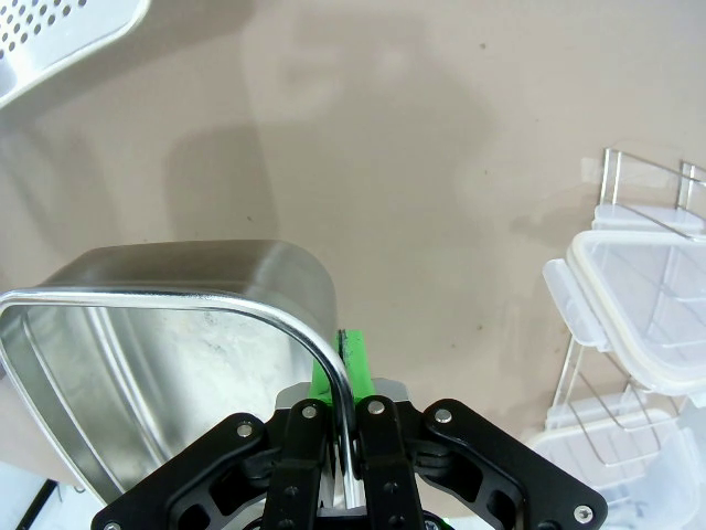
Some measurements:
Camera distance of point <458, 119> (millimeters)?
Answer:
238mm
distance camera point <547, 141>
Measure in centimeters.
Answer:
24.1cm
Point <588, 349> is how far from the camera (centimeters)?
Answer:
30.3cm
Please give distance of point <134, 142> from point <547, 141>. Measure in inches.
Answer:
11.4in
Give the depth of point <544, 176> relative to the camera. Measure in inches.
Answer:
9.9in
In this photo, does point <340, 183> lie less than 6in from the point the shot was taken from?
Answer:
nope
